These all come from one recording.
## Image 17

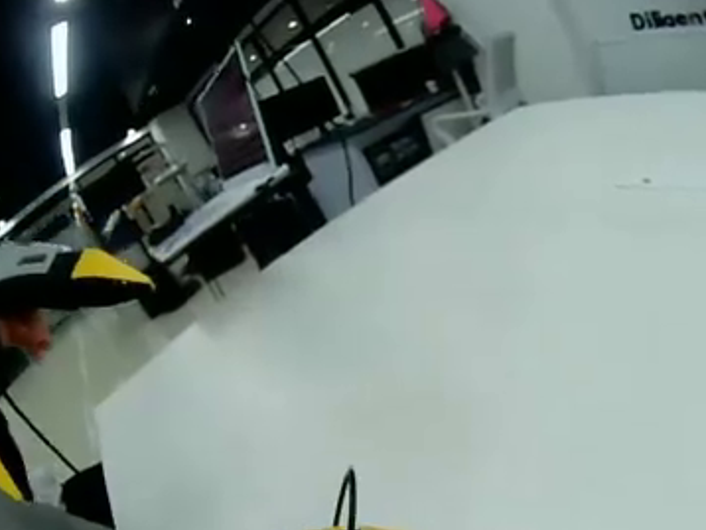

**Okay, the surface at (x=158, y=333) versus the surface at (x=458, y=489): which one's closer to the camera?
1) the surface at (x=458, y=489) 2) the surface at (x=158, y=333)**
1

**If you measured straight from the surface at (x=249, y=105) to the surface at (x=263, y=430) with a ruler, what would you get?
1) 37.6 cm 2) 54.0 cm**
2

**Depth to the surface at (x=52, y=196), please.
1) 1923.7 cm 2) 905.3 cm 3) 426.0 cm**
3

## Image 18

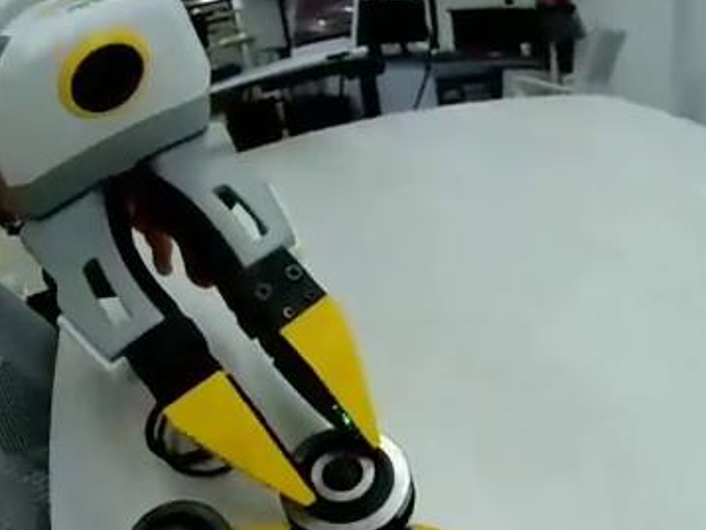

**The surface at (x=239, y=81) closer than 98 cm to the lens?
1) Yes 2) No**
1

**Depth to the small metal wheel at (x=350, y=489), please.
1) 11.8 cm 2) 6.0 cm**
1

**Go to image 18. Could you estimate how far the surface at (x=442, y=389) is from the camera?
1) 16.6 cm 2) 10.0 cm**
1

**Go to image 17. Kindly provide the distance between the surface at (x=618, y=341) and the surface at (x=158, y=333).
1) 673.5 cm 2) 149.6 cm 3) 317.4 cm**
3

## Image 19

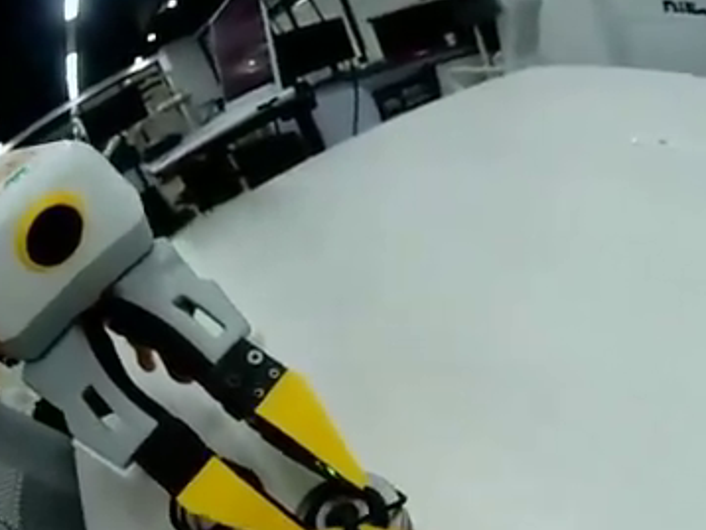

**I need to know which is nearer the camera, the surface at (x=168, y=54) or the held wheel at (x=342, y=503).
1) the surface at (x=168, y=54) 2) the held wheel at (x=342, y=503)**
2

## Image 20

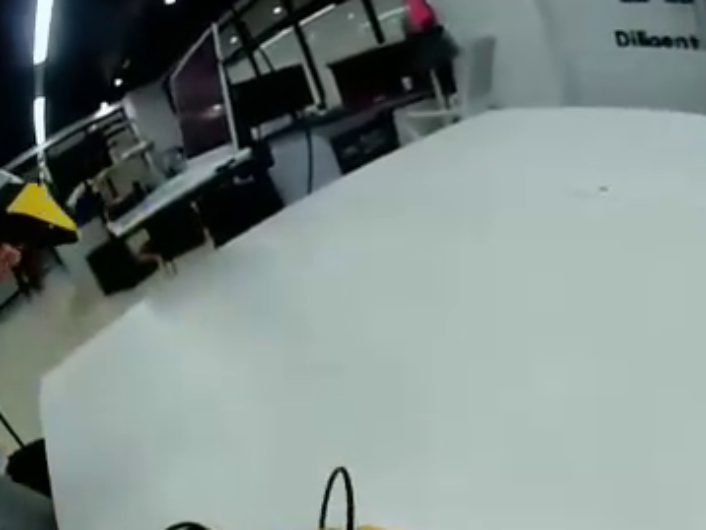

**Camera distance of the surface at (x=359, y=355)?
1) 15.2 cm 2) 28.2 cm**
2

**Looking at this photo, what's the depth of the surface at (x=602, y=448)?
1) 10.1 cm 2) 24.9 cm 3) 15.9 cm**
3

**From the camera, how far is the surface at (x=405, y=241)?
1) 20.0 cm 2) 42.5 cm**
2

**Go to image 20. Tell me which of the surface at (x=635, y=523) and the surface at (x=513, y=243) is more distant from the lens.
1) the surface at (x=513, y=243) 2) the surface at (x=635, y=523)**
1

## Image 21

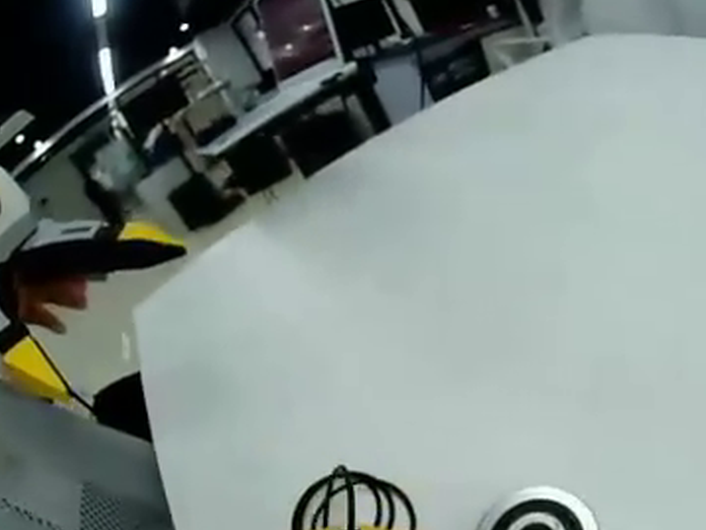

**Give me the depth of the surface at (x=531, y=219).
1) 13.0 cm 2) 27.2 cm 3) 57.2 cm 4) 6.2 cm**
2

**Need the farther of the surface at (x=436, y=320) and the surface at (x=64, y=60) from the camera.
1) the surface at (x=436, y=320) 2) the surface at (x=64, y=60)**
2

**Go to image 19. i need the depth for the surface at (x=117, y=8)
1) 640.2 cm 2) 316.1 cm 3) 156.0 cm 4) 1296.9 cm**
2

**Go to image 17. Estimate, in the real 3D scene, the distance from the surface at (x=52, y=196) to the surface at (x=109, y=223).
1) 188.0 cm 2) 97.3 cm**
1

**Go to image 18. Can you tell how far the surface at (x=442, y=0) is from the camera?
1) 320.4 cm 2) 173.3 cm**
1

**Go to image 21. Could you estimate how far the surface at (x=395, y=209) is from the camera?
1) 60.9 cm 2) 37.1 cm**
2

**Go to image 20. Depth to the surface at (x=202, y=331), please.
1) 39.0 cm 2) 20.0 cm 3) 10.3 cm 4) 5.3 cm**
1

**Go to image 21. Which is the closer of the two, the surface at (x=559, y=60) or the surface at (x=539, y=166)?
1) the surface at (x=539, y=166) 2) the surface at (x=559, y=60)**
1

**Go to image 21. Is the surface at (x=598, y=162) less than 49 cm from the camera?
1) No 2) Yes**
2

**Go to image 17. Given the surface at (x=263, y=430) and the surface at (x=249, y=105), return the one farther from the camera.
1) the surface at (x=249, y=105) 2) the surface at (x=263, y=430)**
1

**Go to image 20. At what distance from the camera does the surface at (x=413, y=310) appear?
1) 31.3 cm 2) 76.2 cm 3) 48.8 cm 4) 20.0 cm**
1

